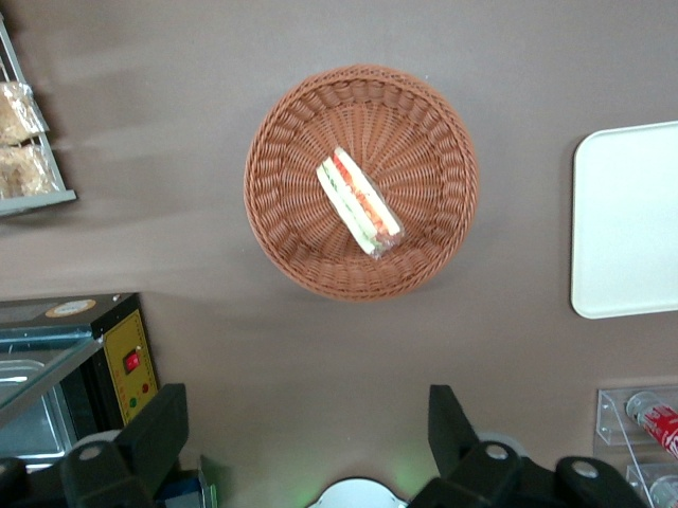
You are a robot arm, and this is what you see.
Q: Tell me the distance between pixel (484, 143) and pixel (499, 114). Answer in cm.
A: Roughly 4.0 centimeters.
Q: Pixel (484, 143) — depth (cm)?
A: About 54.4 centimeters.
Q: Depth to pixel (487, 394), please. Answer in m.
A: I'd estimate 0.648 meters.
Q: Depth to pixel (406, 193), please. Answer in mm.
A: Roughly 550 millimeters.
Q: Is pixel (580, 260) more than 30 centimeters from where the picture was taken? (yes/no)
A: yes
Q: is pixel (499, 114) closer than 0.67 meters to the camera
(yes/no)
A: yes
